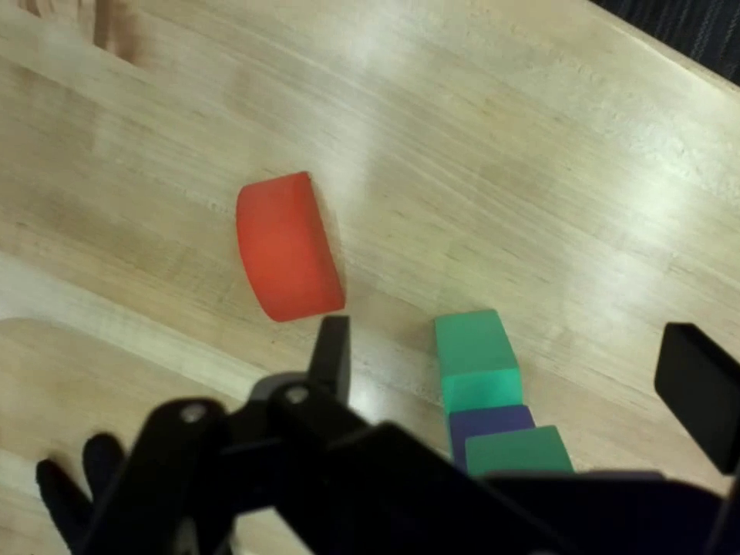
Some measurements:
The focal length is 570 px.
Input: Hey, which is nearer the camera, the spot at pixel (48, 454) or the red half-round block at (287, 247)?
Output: red half-round block at (287, 247)
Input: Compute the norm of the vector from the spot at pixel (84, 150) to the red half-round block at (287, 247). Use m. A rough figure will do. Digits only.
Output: 0.13
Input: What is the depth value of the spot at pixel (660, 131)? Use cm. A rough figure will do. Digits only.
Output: 29
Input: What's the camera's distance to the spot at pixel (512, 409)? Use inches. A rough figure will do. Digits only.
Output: 10
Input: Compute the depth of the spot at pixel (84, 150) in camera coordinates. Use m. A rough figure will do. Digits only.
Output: 0.32
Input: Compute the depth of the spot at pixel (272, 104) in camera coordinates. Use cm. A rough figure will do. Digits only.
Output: 30
